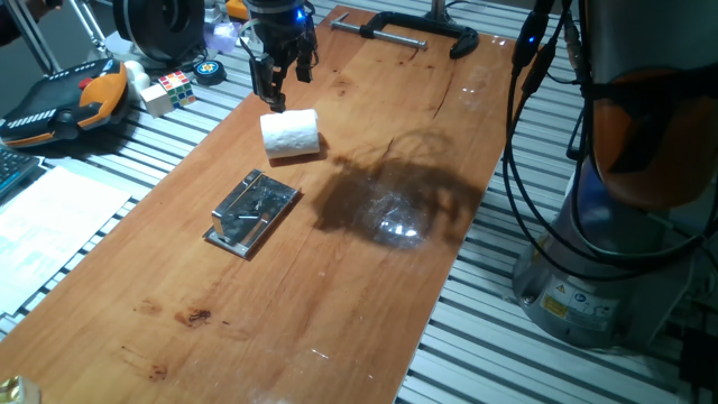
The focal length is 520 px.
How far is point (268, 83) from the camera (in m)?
0.74
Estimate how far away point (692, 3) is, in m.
0.42
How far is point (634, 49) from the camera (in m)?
0.46
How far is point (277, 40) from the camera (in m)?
0.72
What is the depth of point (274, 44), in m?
0.72
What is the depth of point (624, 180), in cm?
49.9
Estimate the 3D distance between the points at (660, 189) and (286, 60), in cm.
51.0
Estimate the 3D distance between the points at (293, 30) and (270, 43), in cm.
3.6
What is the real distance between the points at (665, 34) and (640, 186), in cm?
13.9
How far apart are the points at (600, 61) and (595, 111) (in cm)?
4.9
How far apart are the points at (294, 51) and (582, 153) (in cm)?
44.1
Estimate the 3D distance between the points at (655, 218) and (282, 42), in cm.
51.2
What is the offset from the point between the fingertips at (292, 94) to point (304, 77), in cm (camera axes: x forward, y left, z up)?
2.1, -1.8, 3.2
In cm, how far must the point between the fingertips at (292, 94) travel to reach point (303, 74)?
4.4
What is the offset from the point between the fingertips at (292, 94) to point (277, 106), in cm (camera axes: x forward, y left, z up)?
-4.1, 1.7, -2.6
